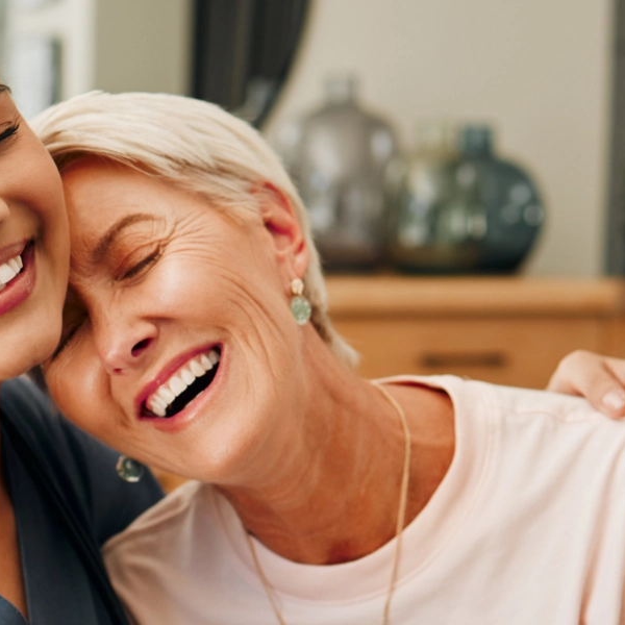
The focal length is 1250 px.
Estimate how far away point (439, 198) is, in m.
2.752
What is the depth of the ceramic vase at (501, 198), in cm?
279.3
